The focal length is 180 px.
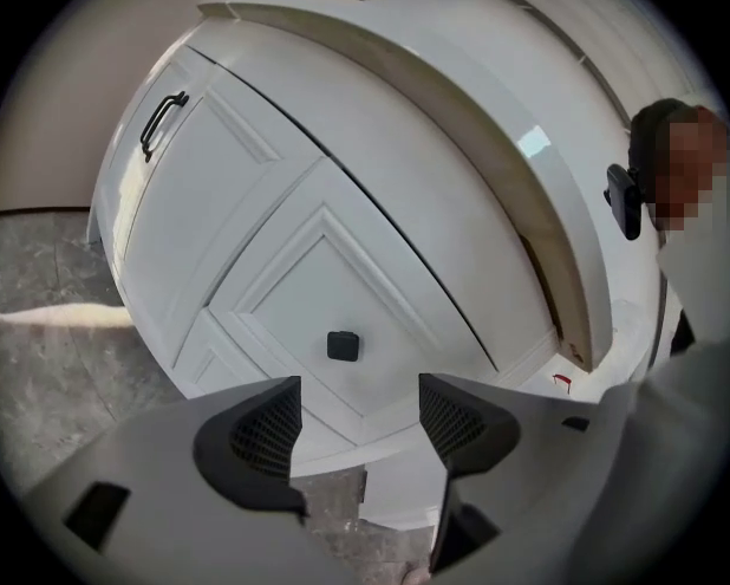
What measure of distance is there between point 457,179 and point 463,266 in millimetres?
85

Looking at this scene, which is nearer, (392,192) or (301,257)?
(392,192)

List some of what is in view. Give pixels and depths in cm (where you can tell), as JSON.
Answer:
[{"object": "white cabinet", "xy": [340, 225], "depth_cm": 15.9}, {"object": "black bar handle", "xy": [163, 123]}, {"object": "small square black knob", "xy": [343, 344], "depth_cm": 18.4}]

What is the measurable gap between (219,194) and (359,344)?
0.237 m

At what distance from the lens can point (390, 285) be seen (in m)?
0.169

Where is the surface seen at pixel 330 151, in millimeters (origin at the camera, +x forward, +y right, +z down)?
(144, -33, -135)

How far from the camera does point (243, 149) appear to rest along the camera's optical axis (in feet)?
0.468

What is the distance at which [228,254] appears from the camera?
0.174 m

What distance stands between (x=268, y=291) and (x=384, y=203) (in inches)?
5.89

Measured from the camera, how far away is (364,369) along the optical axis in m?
0.199

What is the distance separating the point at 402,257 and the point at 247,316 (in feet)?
0.612

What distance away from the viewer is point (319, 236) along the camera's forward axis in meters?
0.164

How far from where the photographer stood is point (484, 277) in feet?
0.531

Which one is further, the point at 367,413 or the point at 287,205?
the point at 367,413

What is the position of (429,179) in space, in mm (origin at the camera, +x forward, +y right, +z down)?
(144, 59, -104)

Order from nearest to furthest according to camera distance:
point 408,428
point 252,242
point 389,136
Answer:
point 389,136, point 252,242, point 408,428

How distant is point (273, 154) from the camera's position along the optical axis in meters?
0.146

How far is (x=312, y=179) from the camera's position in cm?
15.0
